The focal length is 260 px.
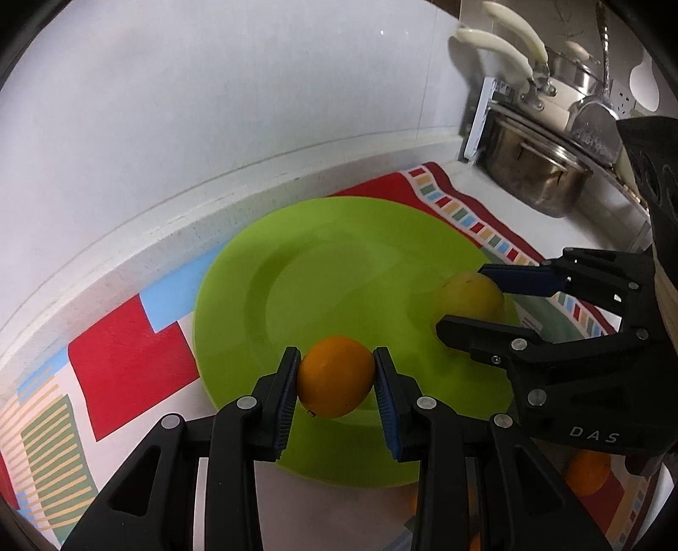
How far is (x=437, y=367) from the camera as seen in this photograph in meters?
0.145

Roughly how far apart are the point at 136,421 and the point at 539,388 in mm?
205

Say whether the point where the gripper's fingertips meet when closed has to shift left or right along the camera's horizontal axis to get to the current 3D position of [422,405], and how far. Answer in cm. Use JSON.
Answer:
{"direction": "right", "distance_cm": 2.8}

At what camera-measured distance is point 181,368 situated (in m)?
0.139

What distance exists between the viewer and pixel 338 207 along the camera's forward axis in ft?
0.717

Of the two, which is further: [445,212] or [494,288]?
[445,212]

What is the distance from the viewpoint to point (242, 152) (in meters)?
0.172

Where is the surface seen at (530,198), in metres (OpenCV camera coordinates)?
(0.298, -0.137, 0.300)

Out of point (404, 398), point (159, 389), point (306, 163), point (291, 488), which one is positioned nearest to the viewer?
point (404, 398)

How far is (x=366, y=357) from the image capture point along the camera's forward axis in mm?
106

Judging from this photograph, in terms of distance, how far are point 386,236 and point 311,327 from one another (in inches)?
4.02

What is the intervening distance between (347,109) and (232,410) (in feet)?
0.816

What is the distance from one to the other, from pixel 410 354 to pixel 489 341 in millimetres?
58

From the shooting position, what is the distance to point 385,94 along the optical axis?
0.215m

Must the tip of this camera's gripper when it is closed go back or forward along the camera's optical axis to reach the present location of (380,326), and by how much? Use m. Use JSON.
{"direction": "forward", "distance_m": 0.033}

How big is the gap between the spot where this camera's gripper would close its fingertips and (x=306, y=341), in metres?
0.029

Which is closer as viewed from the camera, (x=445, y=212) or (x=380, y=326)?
(x=380, y=326)

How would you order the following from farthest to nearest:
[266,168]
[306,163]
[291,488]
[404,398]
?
[306,163], [266,168], [291,488], [404,398]

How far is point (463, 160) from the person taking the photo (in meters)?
0.377

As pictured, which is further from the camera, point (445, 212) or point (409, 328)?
point (445, 212)

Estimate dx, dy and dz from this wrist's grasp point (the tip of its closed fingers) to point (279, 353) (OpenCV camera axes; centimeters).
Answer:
(-3.3, 0.4, 1.6)

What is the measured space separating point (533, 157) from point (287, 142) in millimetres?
333

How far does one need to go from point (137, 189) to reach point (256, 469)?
0.621ft

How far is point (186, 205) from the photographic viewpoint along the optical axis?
16.5 centimetres

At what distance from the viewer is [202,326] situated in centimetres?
13.9

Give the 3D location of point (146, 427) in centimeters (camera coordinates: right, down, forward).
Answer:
(-11.7, 8.6, 11.1)

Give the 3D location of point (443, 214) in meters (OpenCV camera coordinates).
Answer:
(0.116, -0.079, 0.257)
